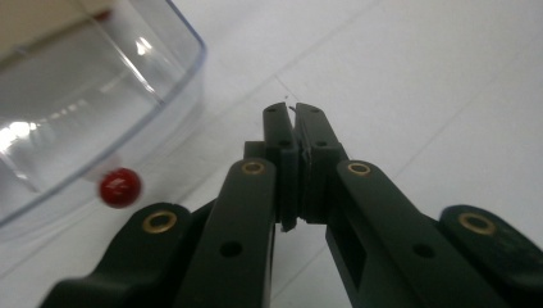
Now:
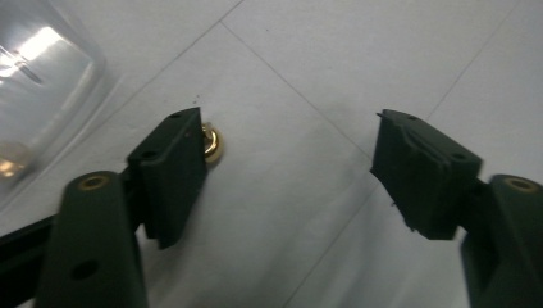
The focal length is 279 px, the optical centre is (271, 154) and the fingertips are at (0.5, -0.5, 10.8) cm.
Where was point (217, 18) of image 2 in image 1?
[272, 73]
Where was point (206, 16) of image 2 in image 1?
[266, 71]
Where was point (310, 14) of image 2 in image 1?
[336, 76]
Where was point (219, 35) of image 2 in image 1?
[273, 85]
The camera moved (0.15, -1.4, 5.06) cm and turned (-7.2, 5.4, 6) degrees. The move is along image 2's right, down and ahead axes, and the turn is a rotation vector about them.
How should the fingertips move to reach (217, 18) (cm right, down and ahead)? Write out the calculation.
Same point in image 1: (272, 73)
Lens distortion: small, but there's too little parallax to triangulate reliably
Depth: about 11.4 cm
Right of the camera = (x - centre x) * depth / focal length = (217 - 271) * 11.4 / 279 = -2.2 cm
Down from the camera = (y - centre y) * depth / focal length = (18 - 154) * 11.4 / 279 = -5.6 cm
Offset = (right, down, depth) - fingertips = (-2.2, -5.6, 11.4) - (0.5, -0.5, 10.8) = (-2.7, -5.1, 0.6) cm
Between the fingers? no
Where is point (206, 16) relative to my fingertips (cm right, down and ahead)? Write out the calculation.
Same point in image 1: (266, 71)
Lens distortion: small
With the camera's turn undone = (266, 71) rotated by (7.2, -5.4, -6) degrees = (228, 33)
Parallax in x = 228 - 206 = 22 px
Pixels from centre = 228 - 271 = -43 px
Depth = (focal length * move right - pixels from centre * move ahead) / parallax = (279 * 0.15 - (-43) * 5.06) / 22 = (41.85 - (-217.58)) / 22 = 259.43 / 22 = 11.8 cm
Right of the camera = (x - centre x) * depth / focal length = (206 - 271) * 11.8 / 279 = -2.7 cm
Down from the camera = (y - centre y) * depth / focal length = (16 - 154) * 11.8 / 279 = -5.8 cm
Offset = (right, down, depth) - fingertips = (-2.7, -5.8, 11.8) - (0.5, -0.5, 10.8) = (-3.2, -5.3, 1.0) cm
Between the fingers? no
